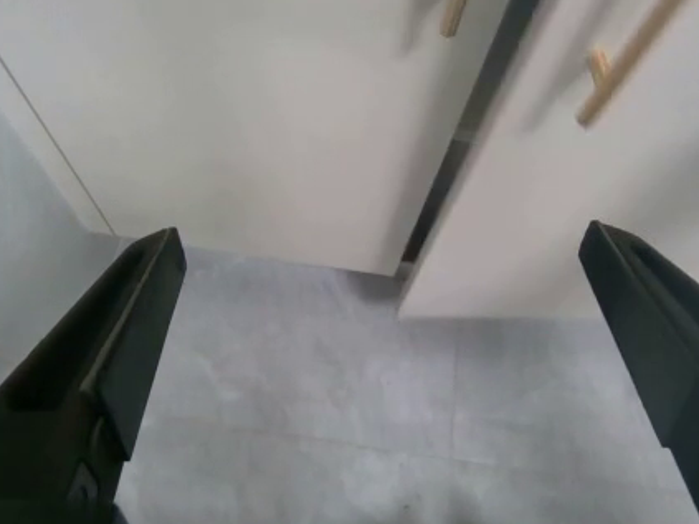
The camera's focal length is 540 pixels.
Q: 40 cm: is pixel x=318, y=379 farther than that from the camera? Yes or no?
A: yes
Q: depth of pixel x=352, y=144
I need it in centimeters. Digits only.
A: 49.6
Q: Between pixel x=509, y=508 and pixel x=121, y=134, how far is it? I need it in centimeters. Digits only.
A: 69.1
